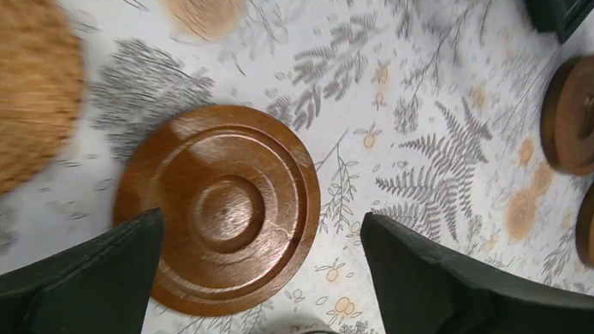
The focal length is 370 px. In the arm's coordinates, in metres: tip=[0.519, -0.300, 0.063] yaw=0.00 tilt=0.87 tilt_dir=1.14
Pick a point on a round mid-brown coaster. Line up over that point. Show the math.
Round mid-brown coaster: at (581, 106)
Where the gripper would land: (224, 204)
Error right in the image ≈ 0.333 m
Error up in the image ≈ 0.065 m
Image right, in the arm's axes = (cos(yaw), sin(yaw)) = (cos(0.00), sin(0.00)) = (1.000, 0.000)
Image up, in the arm's axes = (-sin(yaw), cos(yaw)) = (0.000, 1.000)
Move = error right · image right + error up · image up = 0.333 · (1.000, 0.000) + 0.065 · (0.000, 1.000) = (0.333, 0.065) m
Goal = tip + move = (0.519, -0.300) + (0.333, 0.065) = (0.852, -0.235) m
Length of the move = √(0.333² + 0.065²) = 0.339 m
Lined up before the move (within 0.02 m)? 0.339 ≥ 0.02, so no
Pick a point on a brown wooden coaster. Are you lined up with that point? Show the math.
Brown wooden coaster: at (221, 169)
Where the gripper would land: (224, 204)
Error right in the image ≈ -0.002 m
Error up in the image ≈ 0.019 m
Image right, in the arm's axes = (cos(yaw), sin(yaw)) = (cos(0.00), sin(0.00)) = (1.000, 0.000)
Image up, in the arm's axes = (-sin(yaw), cos(yaw)) = (0.000, 1.000)
Move = error right · image right + error up · image up = -0.002 · (1.000, 0.000) + 0.019 · (0.000, 1.000) = (-0.002, 0.019) m
Goal = tip + move = (0.519, -0.300) + (-0.002, 0.019) = (0.517, -0.281) m
Length of the move = √((-0.002)² + 0.019²) = 0.019 m
Lined up (within 0.02 m)? 0.019 < 0.02, so yes
